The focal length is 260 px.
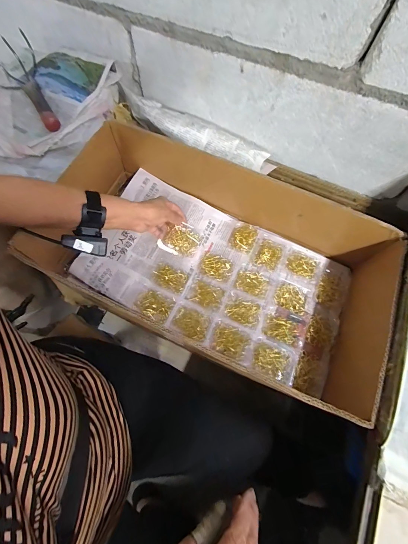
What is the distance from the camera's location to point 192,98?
54.7 cm

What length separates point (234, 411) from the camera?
556 mm

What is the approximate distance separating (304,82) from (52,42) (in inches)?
23.11

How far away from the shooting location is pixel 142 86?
0.57 metres

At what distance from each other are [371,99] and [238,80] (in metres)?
0.23

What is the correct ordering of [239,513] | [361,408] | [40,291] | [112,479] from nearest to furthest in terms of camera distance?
[239,513]
[112,479]
[361,408]
[40,291]

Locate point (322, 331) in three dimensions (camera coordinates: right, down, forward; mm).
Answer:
(238, 118, 548)

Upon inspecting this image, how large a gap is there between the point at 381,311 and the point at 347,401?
0.596 ft

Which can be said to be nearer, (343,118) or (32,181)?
(32,181)

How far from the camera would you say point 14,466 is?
226mm

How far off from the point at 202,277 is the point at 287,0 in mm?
465

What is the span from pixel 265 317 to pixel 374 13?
48.7 cm

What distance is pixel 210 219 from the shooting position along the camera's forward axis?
0.62 metres

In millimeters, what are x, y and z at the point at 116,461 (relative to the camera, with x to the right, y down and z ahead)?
(-129, 275, 398)

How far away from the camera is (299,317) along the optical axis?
0.55m

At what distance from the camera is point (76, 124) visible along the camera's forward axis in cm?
46.6

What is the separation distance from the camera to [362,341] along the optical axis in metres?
0.52

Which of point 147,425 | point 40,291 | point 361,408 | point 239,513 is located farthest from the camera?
point 40,291

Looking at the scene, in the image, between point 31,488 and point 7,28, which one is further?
point 7,28

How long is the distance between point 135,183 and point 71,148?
0.15 meters

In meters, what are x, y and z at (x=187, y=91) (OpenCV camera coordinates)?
(-0.036, -0.388, 0.540)

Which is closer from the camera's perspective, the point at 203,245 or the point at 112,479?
the point at 112,479

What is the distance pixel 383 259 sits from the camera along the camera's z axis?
1.803 ft
